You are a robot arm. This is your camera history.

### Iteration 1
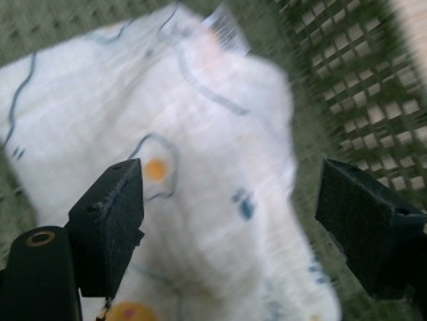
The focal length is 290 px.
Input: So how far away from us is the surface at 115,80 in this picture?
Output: ~12.7 centimeters.
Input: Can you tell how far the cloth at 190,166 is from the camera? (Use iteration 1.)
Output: ~12.8 centimeters.

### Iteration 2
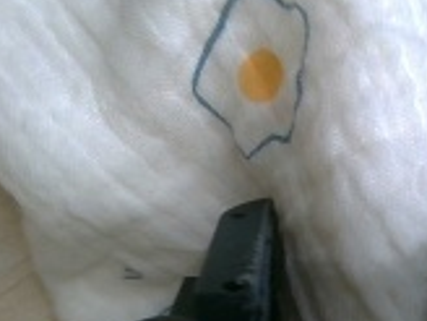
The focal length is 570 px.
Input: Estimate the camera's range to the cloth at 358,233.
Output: ~8.7 centimeters.
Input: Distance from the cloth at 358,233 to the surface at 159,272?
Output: ~3.9 centimeters.
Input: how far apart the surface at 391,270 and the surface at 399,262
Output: ~0.2 centimeters.
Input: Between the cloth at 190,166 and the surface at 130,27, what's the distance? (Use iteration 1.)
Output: ~7.1 centimeters.
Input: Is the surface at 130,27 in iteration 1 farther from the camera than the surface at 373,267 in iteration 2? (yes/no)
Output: Yes.
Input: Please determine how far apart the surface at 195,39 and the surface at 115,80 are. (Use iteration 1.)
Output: ~4.0 centimeters.
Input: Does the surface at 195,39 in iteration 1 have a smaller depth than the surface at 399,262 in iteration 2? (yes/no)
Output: No.
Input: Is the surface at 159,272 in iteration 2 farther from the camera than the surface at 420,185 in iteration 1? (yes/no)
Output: No.
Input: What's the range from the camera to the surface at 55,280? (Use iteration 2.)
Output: ~9.9 centimeters.
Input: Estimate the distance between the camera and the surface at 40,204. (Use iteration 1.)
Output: ~12.7 centimeters.
